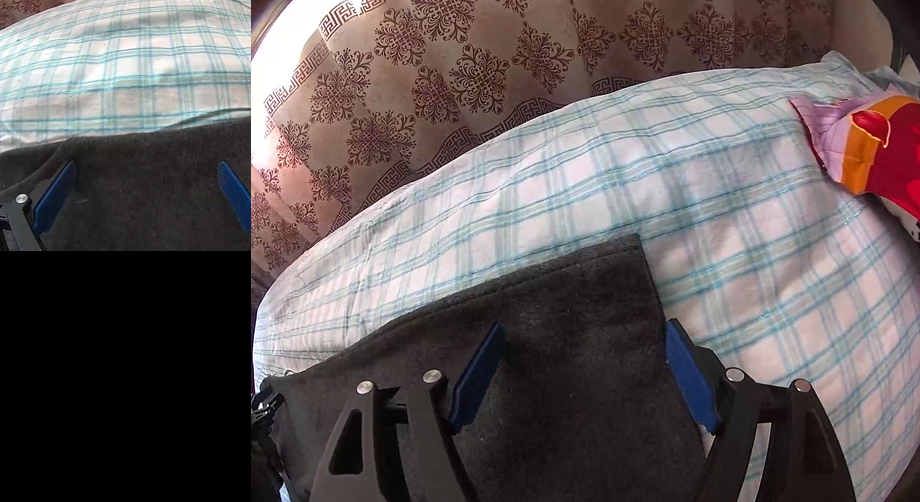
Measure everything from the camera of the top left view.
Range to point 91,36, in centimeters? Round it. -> 17
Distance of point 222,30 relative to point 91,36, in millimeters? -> 146
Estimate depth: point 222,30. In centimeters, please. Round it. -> 15
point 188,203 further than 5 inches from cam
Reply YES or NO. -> NO
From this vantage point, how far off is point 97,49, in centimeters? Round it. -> 16
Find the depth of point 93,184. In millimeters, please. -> 111
